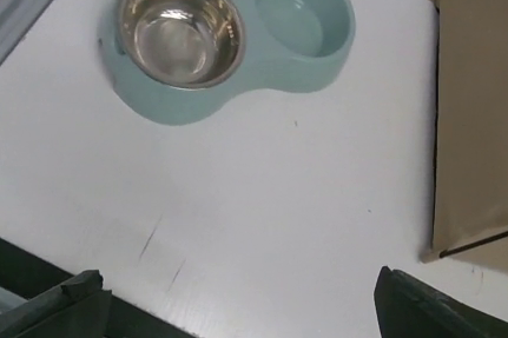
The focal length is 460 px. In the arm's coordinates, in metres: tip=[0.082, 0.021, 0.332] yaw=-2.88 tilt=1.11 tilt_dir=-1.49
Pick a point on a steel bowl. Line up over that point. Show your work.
Steel bowl: at (180, 32)
Going straight down, the gripper lands at: (132, 301)
Gap right in the picture: about 0.035 m
Gap up in the picture: about 0.288 m
Picture right, in the arm's axes = (cos(yaw), sin(yaw)) = (cos(-2.88), sin(-2.88)) = (-0.966, -0.259)
Picture up, in the arm's axes = (-sin(yaw), cos(yaw)) = (0.259, -0.966)
Move = gap right * picture right + gap up * picture up = 0.035 * (-0.966, -0.259) + 0.288 * (0.259, -0.966) = (0.041, -0.287) m
Goal = tip + move = (0.082, 0.021) + (0.041, -0.287) = (0.123, -0.266) m
Distance to move = sqrt(0.041^2 + (-0.287)^2) = 0.290 m
Lined up to begin with (within 0.02 m)? 0.290 >= 0.02, so no
